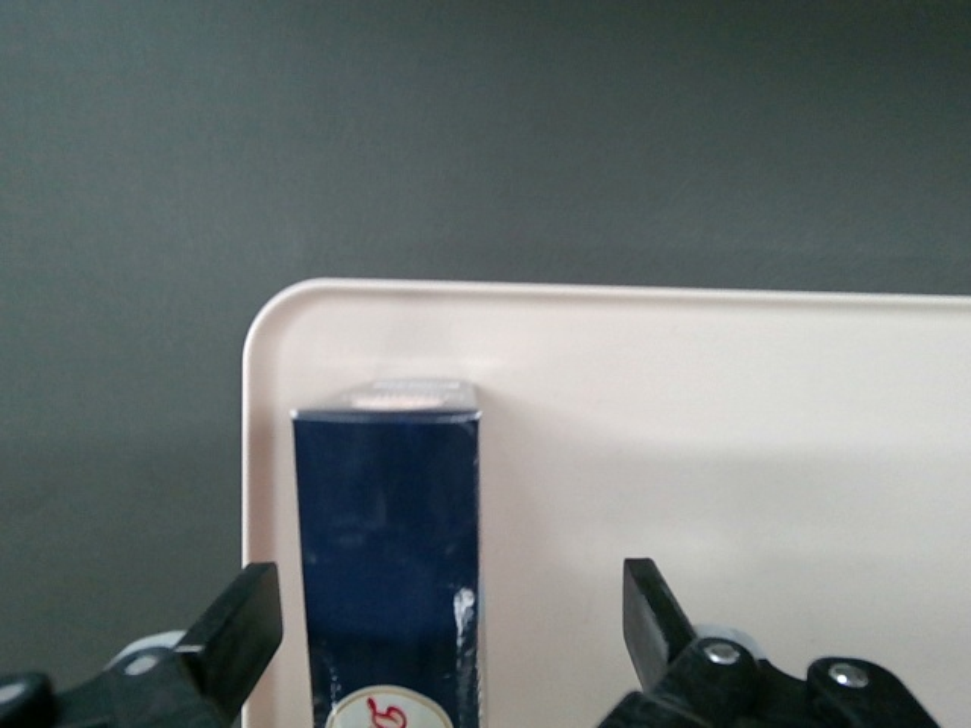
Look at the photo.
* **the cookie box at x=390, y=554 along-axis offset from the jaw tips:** 0.7 centimetres
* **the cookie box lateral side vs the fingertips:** left
